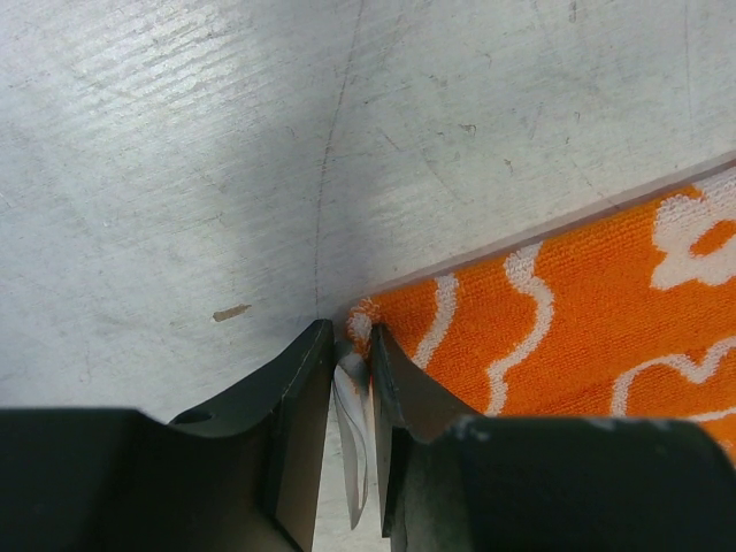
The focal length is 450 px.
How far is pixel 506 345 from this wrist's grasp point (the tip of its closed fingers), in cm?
5.5

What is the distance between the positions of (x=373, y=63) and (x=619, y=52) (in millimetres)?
68

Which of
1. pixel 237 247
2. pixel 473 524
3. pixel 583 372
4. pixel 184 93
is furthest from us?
pixel 583 372

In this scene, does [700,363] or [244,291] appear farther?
[700,363]

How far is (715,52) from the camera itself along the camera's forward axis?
126 mm

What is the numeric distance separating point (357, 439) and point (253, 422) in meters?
0.11

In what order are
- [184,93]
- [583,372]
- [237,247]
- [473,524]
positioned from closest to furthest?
[473,524] → [184,93] → [237,247] → [583,372]

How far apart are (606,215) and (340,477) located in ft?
0.47

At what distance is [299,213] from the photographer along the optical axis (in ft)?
0.43

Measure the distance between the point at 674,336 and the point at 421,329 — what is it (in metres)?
0.10

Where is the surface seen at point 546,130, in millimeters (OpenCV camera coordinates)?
(52, -44, 130)

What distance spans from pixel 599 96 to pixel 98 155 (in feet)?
0.45

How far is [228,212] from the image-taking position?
0.13 m

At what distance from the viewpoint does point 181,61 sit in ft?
0.36

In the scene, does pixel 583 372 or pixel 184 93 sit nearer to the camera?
pixel 184 93

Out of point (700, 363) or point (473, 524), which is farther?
point (700, 363)

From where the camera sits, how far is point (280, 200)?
129mm

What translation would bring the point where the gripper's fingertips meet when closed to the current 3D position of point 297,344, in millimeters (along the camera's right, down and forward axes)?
(-13, 0, -30)

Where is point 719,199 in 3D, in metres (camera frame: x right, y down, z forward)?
(0.112, -0.026, 0.142)

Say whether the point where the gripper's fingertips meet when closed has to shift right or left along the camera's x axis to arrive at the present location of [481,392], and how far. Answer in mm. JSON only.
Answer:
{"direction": "right", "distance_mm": 47}

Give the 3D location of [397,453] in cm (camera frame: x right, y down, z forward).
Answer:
(0.3, 1.6, 4.2)

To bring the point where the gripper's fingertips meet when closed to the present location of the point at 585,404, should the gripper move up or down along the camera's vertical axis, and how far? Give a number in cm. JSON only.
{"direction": "down", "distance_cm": 3.1}

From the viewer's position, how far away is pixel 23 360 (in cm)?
14.2

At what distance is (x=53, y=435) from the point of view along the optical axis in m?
0.03

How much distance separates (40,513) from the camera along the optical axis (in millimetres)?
29

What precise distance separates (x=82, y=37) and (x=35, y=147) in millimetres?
31

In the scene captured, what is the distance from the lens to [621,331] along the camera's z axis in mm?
161
